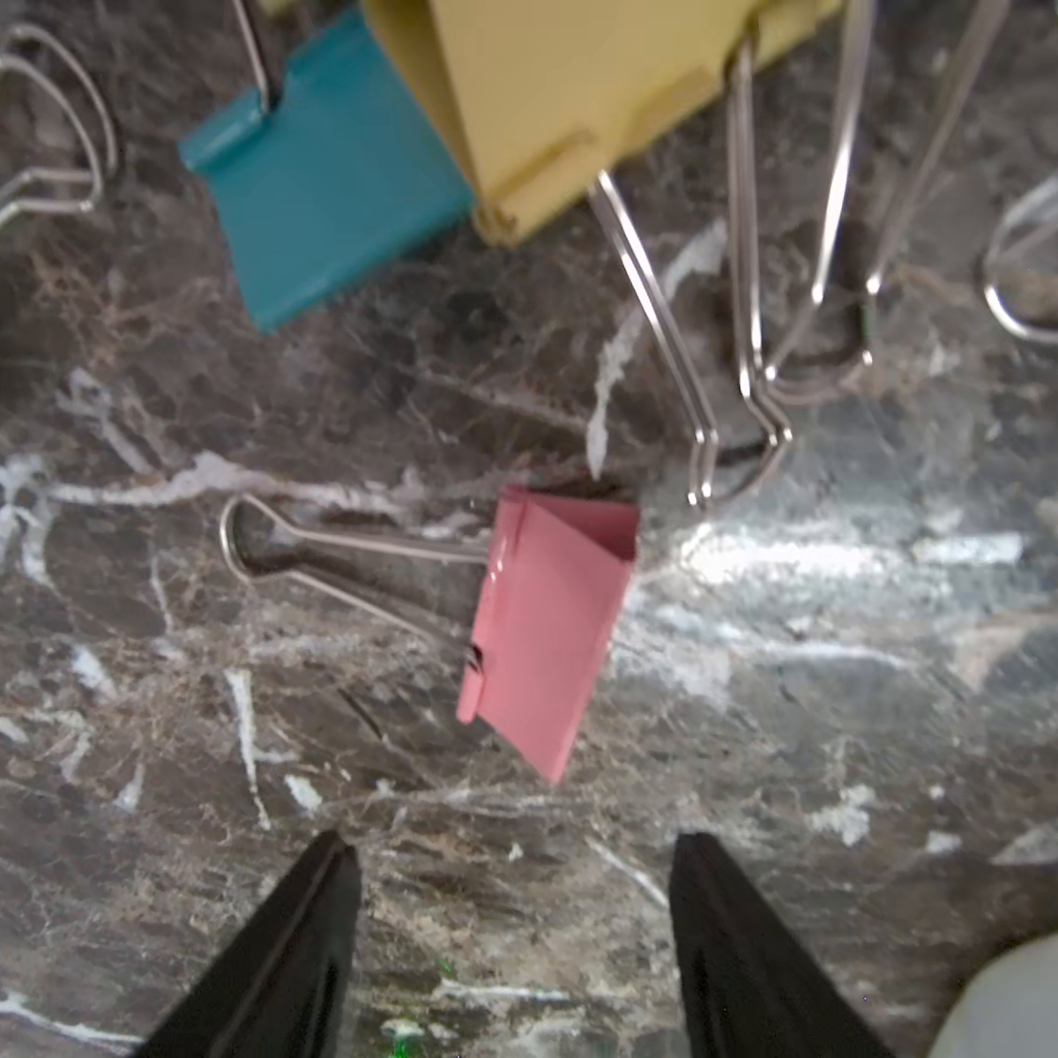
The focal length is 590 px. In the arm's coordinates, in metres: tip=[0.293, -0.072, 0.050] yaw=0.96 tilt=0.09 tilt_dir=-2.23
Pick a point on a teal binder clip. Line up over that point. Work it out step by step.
Teal binder clip: pixel (335, 182)
Going straight down, the gripper lands at: (525, 730)
Error right in the picture ≈ -0.025 m
Error up in the picture ≈ 0.091 m
Picture right, in the arm's axes = (cos(yaw), sin(yaw)) = (cos(0.96), sin(0.96)) = (0.574, 0.819)
Picture up, in the arm's axes = (-sin(yaw), cos(yaw)) = (-0.819, 0.574)
Move = error right · picture right + error up · picture up = -0.025 · (0.574, 0.819) + 0.091 · (-0.819, 0.574) = (-0.089, 0.032) m
Target = tip + move = (0.293, -0.072) + (-0.089, 0.032) = (0.204, -0.040) m
Distance to move = √((-0.089)² + 0.032²) = 0.095 m
Lined up before moving (within 0.02 m)? 0.095 ≥ 0.02, so no
